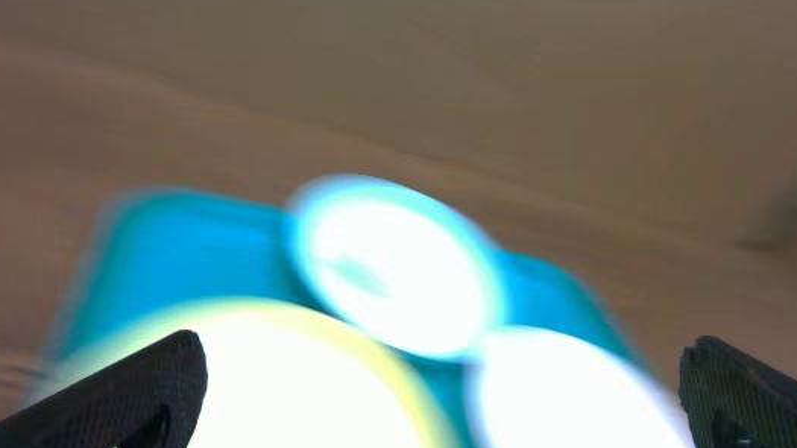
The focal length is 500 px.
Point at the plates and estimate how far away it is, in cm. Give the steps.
Location: (390, 266)
Edge pixels: (291, 203), (500, 323)
Apparent size = sqrt((500 - 291)^2 + (323 - 203)^2) = 241 px
Real size ≈ 21.2 cm
Distance from the camera = focal length * real size / apparent size = 500 * 21.2 / 241 = 44.0 cm
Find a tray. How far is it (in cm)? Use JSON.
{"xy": [185, 237], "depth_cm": 34.8}
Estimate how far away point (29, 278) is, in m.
0.27
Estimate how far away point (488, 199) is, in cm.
63.8
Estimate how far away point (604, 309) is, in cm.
52.4
